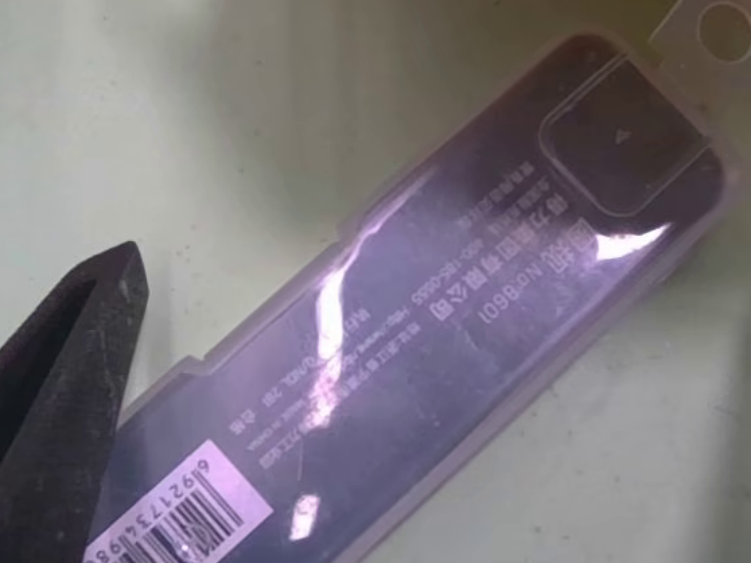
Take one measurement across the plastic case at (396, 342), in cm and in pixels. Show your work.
Real size ≈ 3.4 cm
Edge pixels: (319, 259), (486, 439)
Apparent size = √((486 − 319)² + (439 − 259)²) = 246 px
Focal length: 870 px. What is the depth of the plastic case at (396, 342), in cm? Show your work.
Distance from the camera = focal length × real size ÷ apparent size = 870 × 3.4 ÷ 246 = 12.0 cm
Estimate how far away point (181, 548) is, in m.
0.12
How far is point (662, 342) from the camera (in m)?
0.13
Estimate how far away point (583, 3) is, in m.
0.14
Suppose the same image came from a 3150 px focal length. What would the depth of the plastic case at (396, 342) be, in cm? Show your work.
Distance from the camera = focal length × real size ÷ apparent size = 3150 × 3.4 ÷ 246 = 43.5 cm
